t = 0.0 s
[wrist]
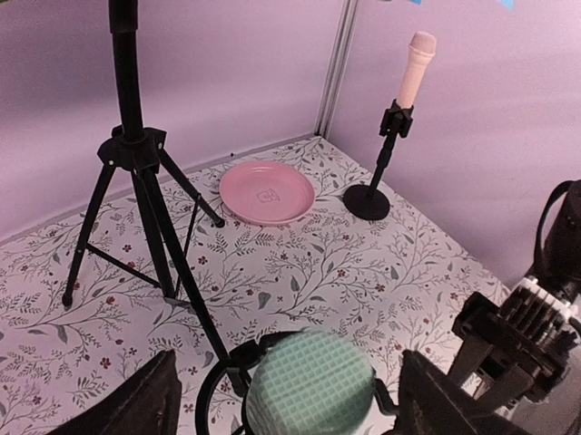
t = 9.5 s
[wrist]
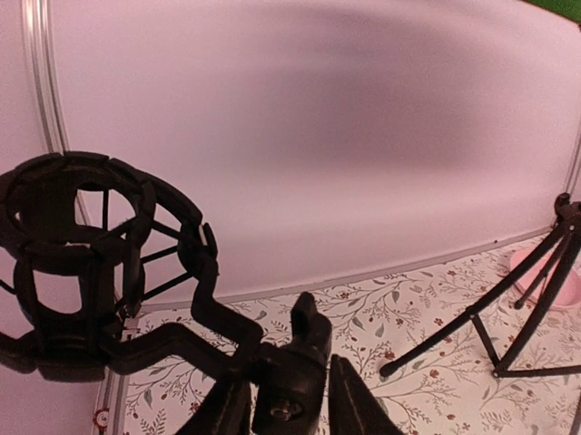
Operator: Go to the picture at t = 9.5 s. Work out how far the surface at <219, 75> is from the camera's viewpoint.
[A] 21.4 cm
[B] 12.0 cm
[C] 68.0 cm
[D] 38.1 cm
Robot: [D]
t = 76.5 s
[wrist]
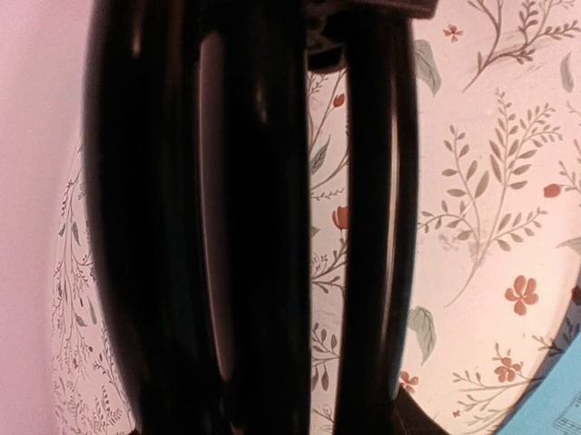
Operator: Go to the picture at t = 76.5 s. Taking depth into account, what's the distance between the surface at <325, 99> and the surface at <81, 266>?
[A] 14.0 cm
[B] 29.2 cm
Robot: [B]
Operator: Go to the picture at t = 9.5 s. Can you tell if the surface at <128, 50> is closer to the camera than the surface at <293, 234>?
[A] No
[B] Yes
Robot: [B]
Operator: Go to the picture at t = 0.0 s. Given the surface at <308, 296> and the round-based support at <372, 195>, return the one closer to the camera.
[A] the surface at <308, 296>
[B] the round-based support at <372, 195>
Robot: [A]
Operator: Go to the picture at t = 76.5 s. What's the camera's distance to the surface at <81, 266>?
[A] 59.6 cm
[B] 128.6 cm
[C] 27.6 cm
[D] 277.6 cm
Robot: [C]
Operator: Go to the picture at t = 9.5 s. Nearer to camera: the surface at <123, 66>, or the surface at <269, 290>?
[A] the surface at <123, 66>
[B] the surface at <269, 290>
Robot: [A]
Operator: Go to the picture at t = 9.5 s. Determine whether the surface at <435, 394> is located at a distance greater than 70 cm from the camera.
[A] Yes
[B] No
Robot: [B]
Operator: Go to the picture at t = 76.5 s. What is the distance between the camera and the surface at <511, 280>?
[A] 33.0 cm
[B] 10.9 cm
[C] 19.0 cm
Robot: [B]
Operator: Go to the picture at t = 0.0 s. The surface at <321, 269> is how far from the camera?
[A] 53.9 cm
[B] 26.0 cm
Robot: [A]
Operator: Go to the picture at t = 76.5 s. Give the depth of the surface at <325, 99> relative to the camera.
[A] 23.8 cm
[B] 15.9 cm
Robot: [B]
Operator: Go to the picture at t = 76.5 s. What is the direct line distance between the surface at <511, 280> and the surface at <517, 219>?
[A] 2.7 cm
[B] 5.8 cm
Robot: [A]
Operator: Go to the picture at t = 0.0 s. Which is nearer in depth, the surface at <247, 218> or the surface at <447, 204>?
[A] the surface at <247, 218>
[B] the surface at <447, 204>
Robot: [A]
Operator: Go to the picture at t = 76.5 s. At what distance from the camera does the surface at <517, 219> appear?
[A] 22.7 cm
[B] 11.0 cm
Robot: [B]
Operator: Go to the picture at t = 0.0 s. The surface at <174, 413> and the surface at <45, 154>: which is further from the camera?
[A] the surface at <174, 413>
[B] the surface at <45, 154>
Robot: [B]
